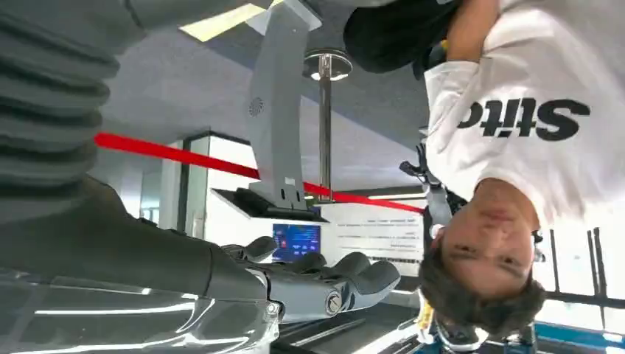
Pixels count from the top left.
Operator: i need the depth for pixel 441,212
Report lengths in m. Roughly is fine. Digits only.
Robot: 1.6
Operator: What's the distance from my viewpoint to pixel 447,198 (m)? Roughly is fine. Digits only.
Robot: 1.6
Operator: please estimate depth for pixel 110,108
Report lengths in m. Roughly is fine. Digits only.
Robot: 2.9
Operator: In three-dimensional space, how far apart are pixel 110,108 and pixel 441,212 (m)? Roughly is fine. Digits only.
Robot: 2.9
